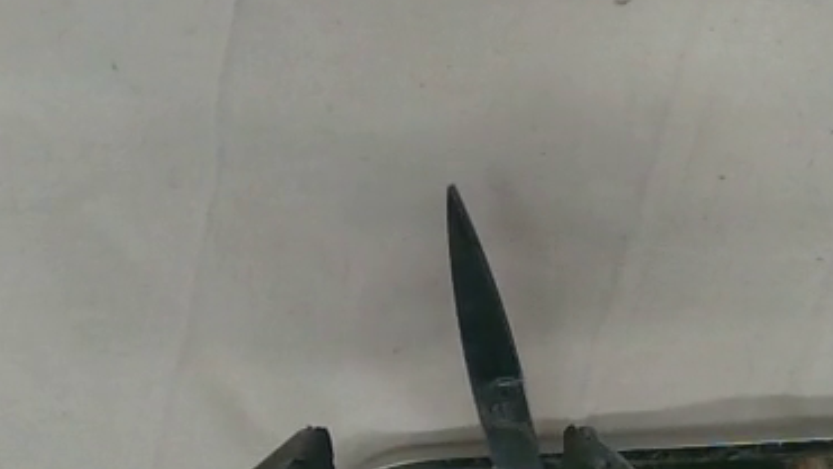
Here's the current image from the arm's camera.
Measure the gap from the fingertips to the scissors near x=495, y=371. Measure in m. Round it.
About 0.04 meters

